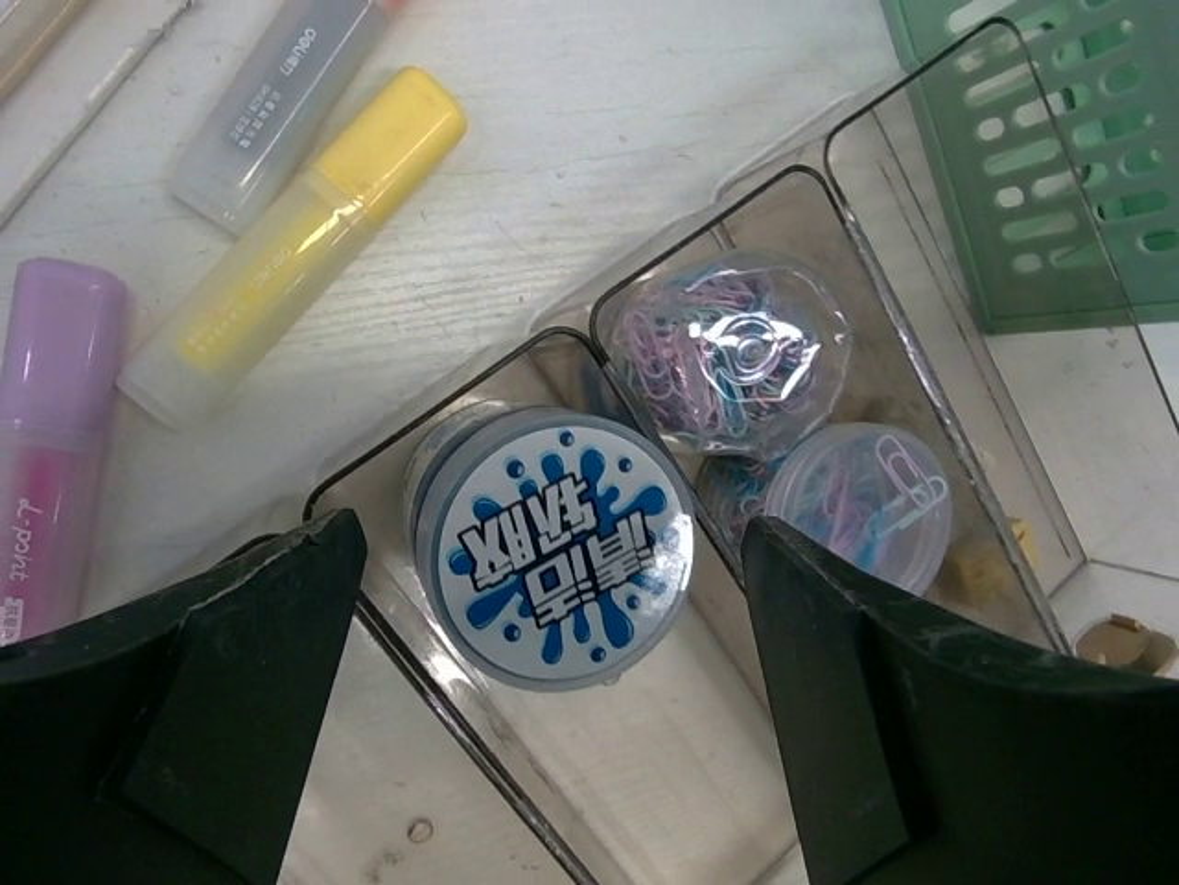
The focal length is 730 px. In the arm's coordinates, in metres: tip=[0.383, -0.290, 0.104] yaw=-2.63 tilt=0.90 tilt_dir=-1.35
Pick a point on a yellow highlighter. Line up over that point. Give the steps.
Yellow highlighter: pixel (295, 240)
Spot straight below the gripper: (535, 524)
Offset right in the picture ≈ -0.051 m
Offset up in the picture ≈ 0.070 m
Picture right, in the arm's axes = (cos(yaw), sin(yaw)) = (cos(-2.63), sin(-2.63)) = (-0.872, -0.490)
Picture up, in the arm's axes = (-sin(yaw), cos(yaw)) = (0.490, -0.872)
Move = offset right · picture right + offset up · picture up = -0.051 · (-0.872, -0.490) + 0.070 · (0.490, -0.872) = (0.079, -0.036) m
New position = tip + move = (0.383, -0.290) + (0.079, -0.036) = (0.462, -0.326) m
Distance to move = √(0.079² + (-0.036)²) = 0.087 m
Lined up already (within 0.02 m)? 0.087 ≥ 0.02, so no
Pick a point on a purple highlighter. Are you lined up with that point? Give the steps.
Purple highlighter: pixel (56, 424)
Spot straight below the gripper: (535, 524)
Offset right in the picture ≈ -0.107 m
Offset up in the picture ≈ 0.021 m
Picture right, in the arm's axes = (cos(yaw), sin(yaw)) = (cos(-2.63), sin(-2.63)) = (-0.872, -0.490)
Picture up, in the arm's axes = (-sin(yaw), cos(yaw)) = (0.490, -0.872)
Move = offset right · picture right + offset up · picture up = -0.107 · (-0.872, -0.490) + 0.021 · (0.490, -0.872) = (0.104, 0.034) m
New position = tip + move = (0.383, -0.290) + (0.104, 0.034) = (0.487, -0.256) m
Distance to move = √(0.104² + 0.034²) = 0.109 m
Lined up (within 0.02 m)? 0.109 ≥ 0.02, so no
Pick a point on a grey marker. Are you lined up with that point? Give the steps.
Grey marker: pixel (277, 102)
Spot straight below the gripper: (535, 524)
Offset right in the picture ≈ -0.055 m
Offset up in the picture ≈ 0.107 m
Picture right, in the arm's axes = (cos(yaw), sin(yaw)) = (cos(-2.63), sin(-2.63)) = (-0.872, -0.490)
Picture up, in the arm's axes = (-sin(yaw), cos(yaw)) = (0.490, -0.872)
Move = offset right · picture right + offset up · picture up = -0.055 · (-0.872, -0.490) + 0.107 · (0.490, -0.872) = (0.100, -0.066) m
New position = tip + move = (0.383, -0.290) + (0.100, -0.066) = (0.483, -0.356) m
Distance to move = √(0.100² + (-0.066)²) = 0.120 m
Lined up (within 0.02 m)? 0.120 ≥ 0.02, so no
